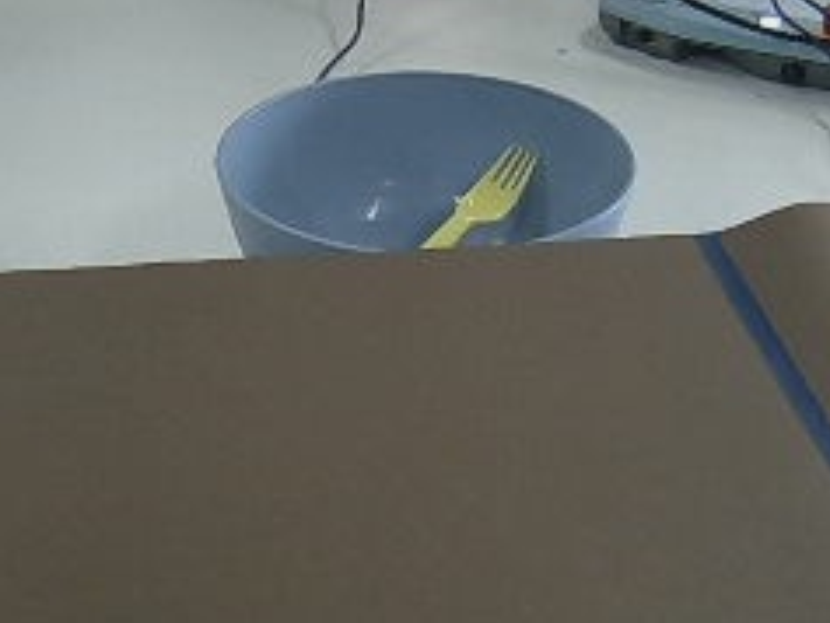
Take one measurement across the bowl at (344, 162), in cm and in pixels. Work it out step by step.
True span ≈ 19.4 cm
Opposite edges: (218, 169), (631, 153)
Span in pixels = √((631 - 218)² + (169 - 153)²) = 413 px
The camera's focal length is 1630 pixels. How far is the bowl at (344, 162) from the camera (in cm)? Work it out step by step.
Depth = focal length · true span / span in pixels = 1630 · 19.4 / 413 = 76.6 cm
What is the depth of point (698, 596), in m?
0.506
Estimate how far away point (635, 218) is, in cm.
91.6
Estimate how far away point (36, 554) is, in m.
0.516
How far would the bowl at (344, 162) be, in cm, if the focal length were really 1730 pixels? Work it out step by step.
Depth = focal length · true span / span in pixels = 1730 · 19.4 / 413 = 81.3 cm
